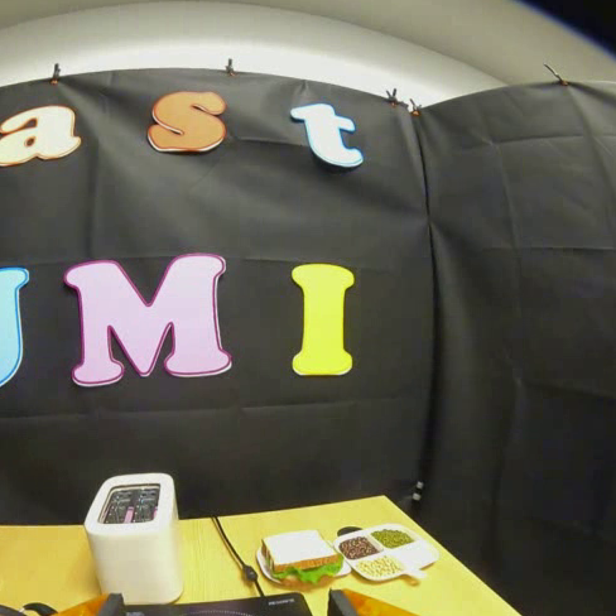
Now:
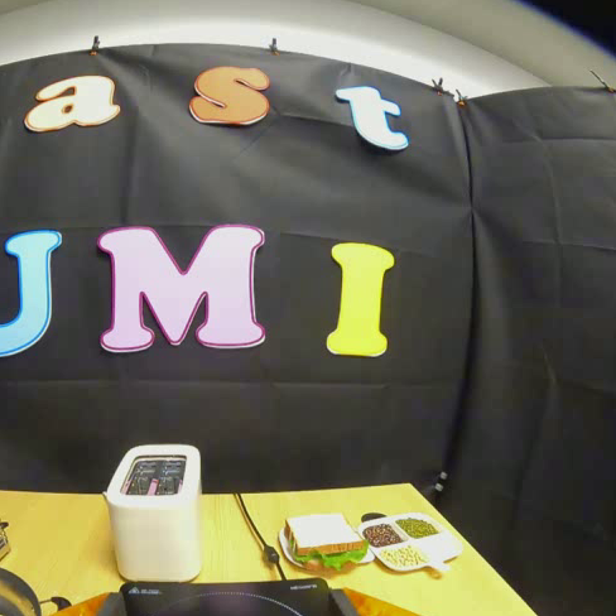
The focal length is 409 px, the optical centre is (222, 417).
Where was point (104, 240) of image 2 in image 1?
[70, 275]
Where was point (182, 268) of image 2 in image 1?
[147, 300]
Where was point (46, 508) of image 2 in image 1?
[29, 540]
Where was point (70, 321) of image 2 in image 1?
[41, 357]
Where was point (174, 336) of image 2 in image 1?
[143, 367]
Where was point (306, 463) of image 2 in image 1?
[280, 483]
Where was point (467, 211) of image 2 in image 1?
[424, 223]
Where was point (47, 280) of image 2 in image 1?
[17, 318]
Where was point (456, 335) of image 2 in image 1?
[420, 347]
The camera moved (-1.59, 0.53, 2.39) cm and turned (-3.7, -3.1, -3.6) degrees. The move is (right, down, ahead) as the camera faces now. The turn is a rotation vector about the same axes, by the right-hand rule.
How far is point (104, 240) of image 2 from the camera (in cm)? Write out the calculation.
Same point in image 1: (70, 275)
Lens distortion: too large to triangulate
Depth ≈ 80.8 cm
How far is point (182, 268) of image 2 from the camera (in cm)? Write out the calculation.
Same point in image 1: (147, 300)
Lens distortion: too large to triangulate
Depth ≈ 86.0 cm
